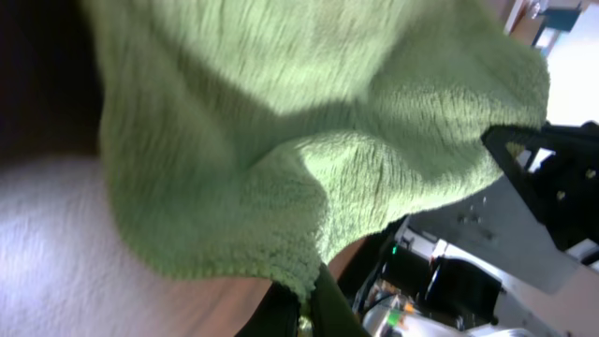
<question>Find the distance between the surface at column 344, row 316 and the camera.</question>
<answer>0.061 metres</answer>
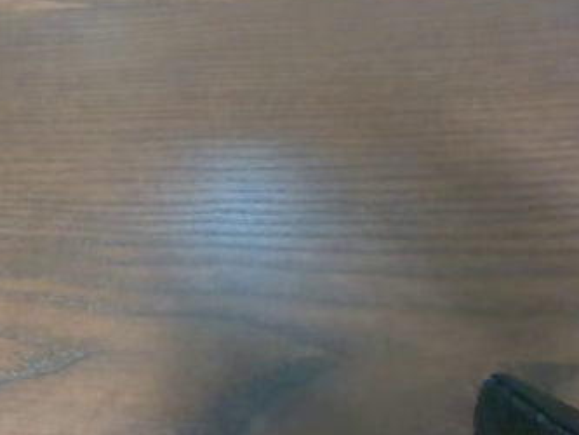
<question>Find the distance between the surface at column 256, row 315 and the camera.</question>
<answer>0.197 metres</answer>
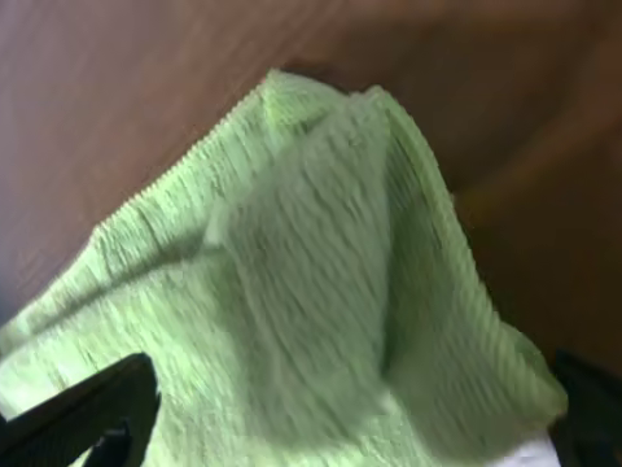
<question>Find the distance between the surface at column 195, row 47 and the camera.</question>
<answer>0.151 metres</answer>
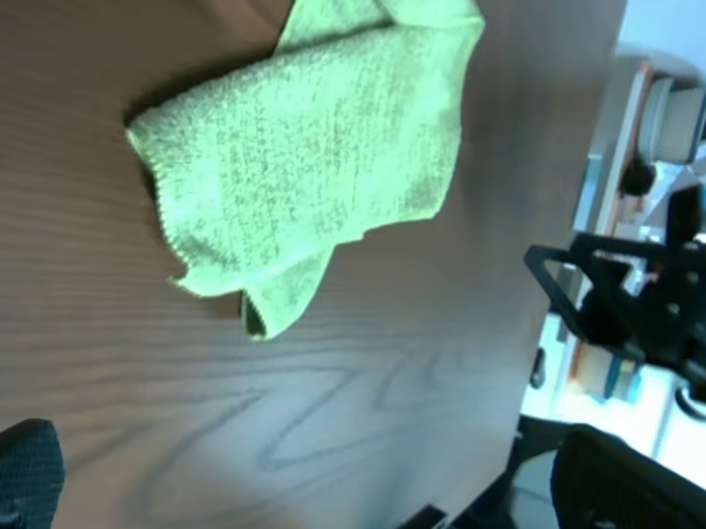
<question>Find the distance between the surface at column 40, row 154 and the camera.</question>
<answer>0.173 metres</answer>
